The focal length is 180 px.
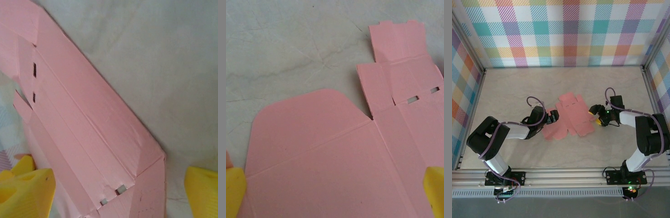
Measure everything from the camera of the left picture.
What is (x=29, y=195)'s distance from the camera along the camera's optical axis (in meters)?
0.071

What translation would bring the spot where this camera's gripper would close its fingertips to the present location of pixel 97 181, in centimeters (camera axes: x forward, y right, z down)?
(7.8, -1.6, 3.4)

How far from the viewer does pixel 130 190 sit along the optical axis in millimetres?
134

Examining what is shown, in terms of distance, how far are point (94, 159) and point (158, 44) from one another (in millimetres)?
115

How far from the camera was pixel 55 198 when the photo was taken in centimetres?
31.8

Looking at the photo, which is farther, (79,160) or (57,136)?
(57,136)

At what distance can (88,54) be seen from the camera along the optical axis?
0.392 feet

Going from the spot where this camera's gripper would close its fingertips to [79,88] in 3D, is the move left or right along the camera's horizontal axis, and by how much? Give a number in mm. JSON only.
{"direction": "left", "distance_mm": 28}

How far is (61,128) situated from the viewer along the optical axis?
19.4 cm

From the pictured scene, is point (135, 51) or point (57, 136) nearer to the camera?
point (135, 51)

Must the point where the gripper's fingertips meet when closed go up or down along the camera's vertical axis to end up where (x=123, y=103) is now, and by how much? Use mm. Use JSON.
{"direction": "up", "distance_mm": 39}

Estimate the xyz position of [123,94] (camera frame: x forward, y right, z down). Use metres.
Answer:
(0.107, 0.009, -0.009)

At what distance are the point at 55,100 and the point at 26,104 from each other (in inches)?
4.13

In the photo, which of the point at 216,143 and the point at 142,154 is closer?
the point at 216,143

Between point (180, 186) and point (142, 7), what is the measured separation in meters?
0.093

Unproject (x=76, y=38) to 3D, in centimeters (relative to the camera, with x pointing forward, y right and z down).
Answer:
(12.4, -2.2, -4.8)

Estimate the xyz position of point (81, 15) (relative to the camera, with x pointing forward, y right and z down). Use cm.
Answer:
(11.2, -1.7, -5.9)

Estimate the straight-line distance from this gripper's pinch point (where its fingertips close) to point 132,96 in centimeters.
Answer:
4.4

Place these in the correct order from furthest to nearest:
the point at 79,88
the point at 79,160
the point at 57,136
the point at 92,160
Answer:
the point at 57,136 > the point at 79,160 > the point at 92,160 > the point at 79,88

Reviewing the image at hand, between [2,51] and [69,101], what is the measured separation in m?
0.141

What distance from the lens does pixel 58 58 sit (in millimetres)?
150

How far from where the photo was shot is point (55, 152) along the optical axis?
235mm

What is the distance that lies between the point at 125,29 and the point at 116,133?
2.61 inches

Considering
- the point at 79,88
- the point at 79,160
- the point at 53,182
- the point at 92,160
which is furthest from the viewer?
the point at 79,160

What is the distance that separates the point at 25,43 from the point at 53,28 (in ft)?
0.225

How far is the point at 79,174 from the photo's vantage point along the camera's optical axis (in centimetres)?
19.8

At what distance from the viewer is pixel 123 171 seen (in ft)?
0.435
